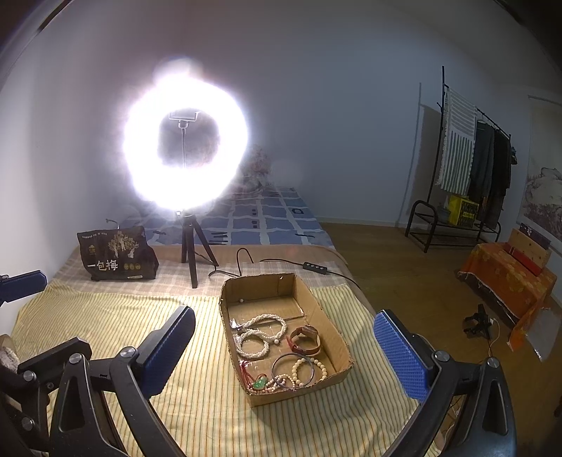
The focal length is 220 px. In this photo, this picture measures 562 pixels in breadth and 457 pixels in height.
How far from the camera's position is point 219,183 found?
0.458 m

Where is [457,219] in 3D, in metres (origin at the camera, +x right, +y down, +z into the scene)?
(1.643, -0.234, 1.530)

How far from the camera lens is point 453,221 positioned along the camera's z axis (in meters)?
1.568

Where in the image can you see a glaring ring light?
(186,155)

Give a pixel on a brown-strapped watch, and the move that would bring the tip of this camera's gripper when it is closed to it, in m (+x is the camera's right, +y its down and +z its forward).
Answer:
(305, 340), offset (0.042, 0.147, 0.252)

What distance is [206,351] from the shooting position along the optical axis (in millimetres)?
338

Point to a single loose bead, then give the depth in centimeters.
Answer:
[241,301], 46.0 centimeters

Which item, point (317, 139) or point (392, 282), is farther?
point (317, 139)

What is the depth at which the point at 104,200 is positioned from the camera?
28.24 inches

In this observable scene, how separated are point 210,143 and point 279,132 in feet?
4.385

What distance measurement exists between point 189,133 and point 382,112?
1811 mm

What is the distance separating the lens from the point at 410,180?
5.990 feet

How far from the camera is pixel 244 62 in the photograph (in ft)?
4.058

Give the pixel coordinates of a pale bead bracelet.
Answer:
(308, 369)

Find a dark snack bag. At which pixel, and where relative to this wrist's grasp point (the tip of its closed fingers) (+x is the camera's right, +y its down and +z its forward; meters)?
(116, 255), offset (-0.444, -0.007, 0.319)

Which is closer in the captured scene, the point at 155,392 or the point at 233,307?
the point at 155,392

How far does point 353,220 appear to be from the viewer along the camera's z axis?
198.6cm

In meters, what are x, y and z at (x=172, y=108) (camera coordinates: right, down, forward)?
(-0.235, -0.288, 0.347)

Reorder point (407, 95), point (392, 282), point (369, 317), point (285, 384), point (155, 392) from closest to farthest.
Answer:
point (155, 392) < point (285, 384) < point (369, 317) < point (392, 282) < point (407, 95)

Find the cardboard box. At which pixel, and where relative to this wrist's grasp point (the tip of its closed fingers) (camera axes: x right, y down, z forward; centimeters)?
(329, 327), offset (8.2, 11.0, 22.6)

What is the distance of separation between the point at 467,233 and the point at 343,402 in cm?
284.3

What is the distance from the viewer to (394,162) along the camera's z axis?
5.698 ft

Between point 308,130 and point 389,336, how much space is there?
1770 millimetres
